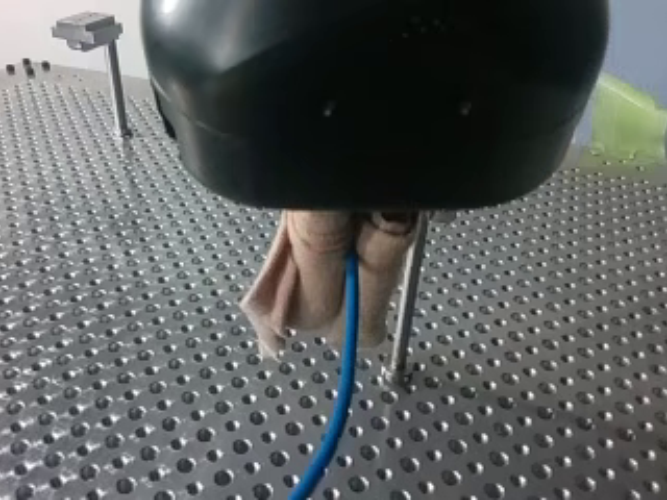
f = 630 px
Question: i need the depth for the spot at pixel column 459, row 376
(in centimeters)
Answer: Roughly 37.2 cm.

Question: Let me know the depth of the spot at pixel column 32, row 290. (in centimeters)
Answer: 41.0 cm.

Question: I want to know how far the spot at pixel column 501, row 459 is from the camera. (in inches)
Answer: I'd say 12.9 in.

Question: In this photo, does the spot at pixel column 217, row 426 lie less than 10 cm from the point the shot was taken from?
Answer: No

